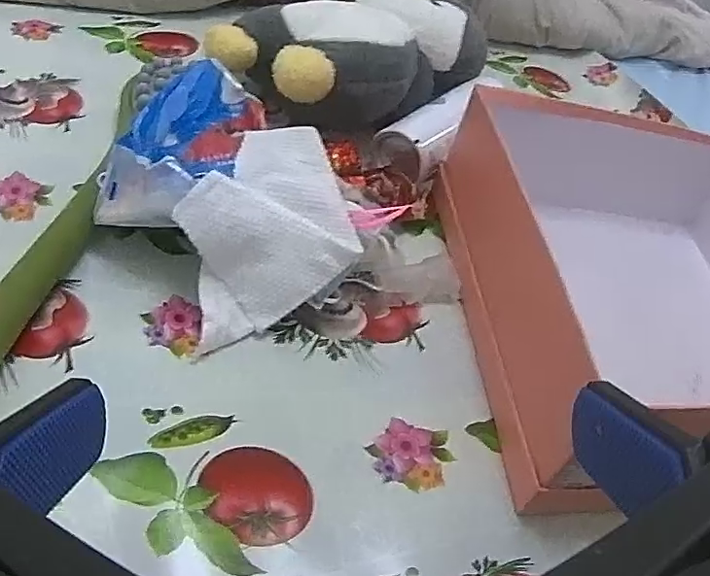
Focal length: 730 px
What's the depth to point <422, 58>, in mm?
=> I'd estimate 721 millimeters.
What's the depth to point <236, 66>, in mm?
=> I'd estimate 661 millimeters.
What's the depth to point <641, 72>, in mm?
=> I'd estimate 1046 millimeters.
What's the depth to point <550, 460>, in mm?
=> I'd estimate 433 millimeters.
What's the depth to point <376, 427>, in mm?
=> I'd estimate 488 millimeters.
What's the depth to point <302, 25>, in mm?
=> I'd estimate 667 millimeters.
